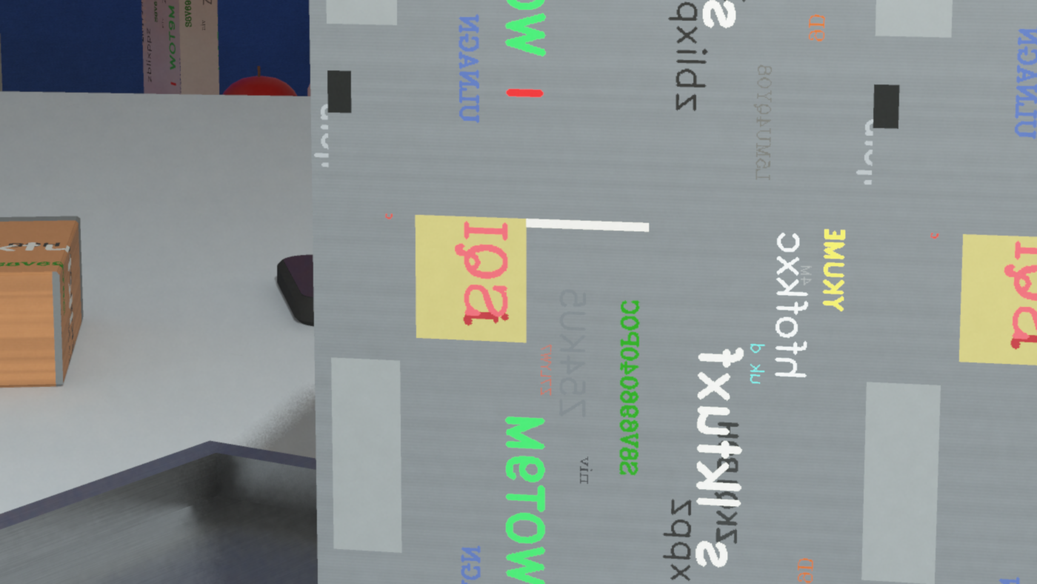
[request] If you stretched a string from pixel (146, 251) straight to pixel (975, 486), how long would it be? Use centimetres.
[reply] 57.9 centimeters.
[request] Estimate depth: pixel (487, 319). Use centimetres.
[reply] 36.4 centimeters.
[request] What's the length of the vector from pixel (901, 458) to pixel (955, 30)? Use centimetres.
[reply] 5.4 centimeters.
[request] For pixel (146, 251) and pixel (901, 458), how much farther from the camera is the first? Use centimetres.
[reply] 55.0 centimeters.
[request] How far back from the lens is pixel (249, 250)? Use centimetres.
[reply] 90.9 centimeters.
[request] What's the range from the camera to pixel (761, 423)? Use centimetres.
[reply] 36.0 centimeters.
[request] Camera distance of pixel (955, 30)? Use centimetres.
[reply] 34.5 centimeters.
